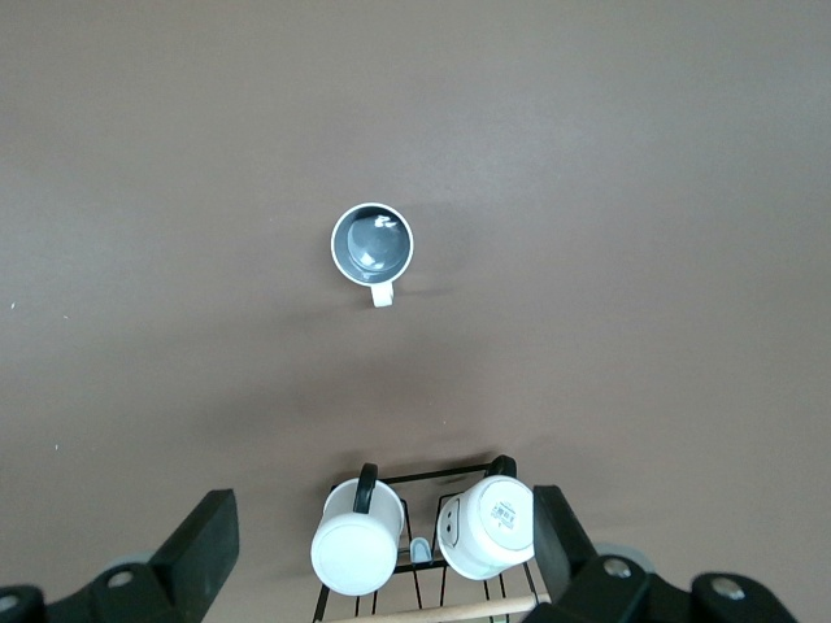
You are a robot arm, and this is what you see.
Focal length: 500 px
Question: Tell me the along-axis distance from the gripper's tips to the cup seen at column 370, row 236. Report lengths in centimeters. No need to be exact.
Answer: 43 cm

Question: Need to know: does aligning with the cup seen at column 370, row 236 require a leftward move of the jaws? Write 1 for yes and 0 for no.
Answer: 1

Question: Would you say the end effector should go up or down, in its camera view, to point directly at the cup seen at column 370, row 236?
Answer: Up

